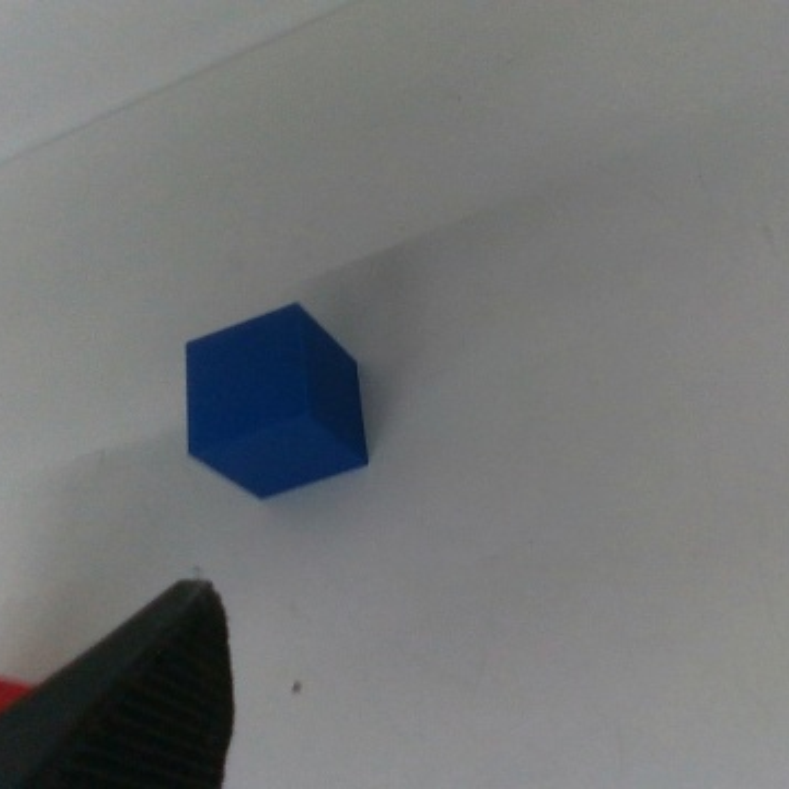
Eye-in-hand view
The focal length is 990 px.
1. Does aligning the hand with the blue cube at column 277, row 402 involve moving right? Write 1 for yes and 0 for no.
0
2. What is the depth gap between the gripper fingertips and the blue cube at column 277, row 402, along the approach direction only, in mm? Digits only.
244
